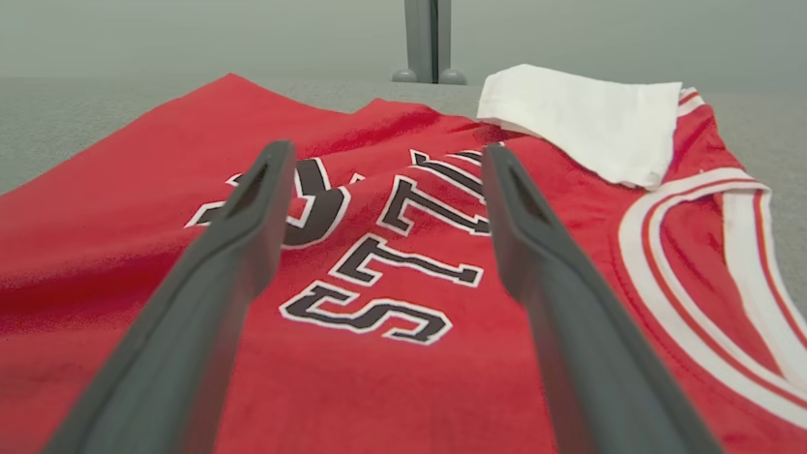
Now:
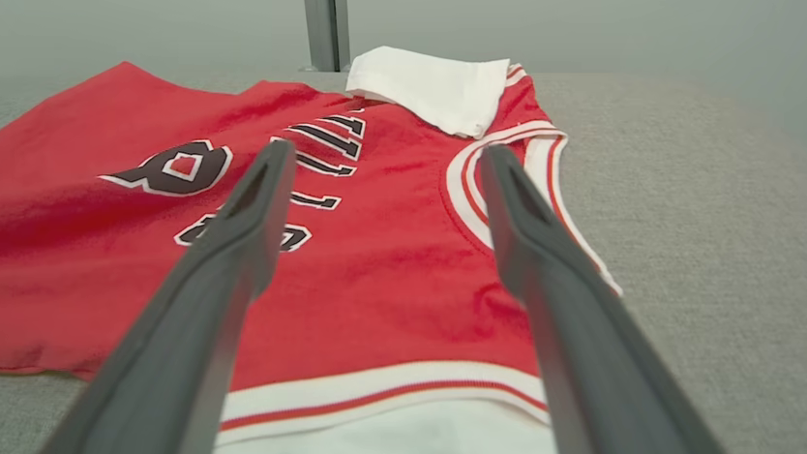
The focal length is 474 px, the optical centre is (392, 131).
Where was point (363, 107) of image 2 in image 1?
[501, 140]
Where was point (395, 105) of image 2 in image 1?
[539, 140]
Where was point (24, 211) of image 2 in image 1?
[113, 265]
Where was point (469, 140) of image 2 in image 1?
[639, 192]
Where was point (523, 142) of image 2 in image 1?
[715, 199]
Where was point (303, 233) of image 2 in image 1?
[441, 321]
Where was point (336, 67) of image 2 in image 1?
[435, 74]
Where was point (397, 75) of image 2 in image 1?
[540, 100]
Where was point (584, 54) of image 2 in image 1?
[728, 65]
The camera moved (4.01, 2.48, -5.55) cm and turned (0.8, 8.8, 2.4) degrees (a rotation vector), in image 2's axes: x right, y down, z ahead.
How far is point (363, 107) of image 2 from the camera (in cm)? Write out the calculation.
Same point in image 1: (501, 140)
Lens distortion: small
Without the rotation = (501, 140) rotated by (-0.8, -8.8, -2.4) degrees = (427, 143)
Parallax in x = 427 - 363 = 64 px
Pixels from centre = 427 - 392 = 35 px
Depth = (focal length * move right - pixels from centre * move ahead) / parallax = (474 * 4.01 - 35 * (-5.55)) / 64 = (1900.74 - (-194.25)) / 64 = 2094.99 / 64 = 32.7 cm
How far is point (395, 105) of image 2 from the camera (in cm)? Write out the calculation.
Same point in image 1: (539, 140)
Lens distortion: small
Without the rotation = (539, 140) rotated by (-0.8, -8.8, -2.4) degrees = (463, 142)
Parallax in x = 463 - 395 = 68 px
Pixels from centre = 463 - 392 = 71 px
Depth = (focal length * move right - pixels from centre * move ahead) / parallax = (474 * 4.01 - 71 * (-5.55)) / 68 = (1900.74 - (-394.05)) / 68 = 2294.79 / 68 = 33.7 cm
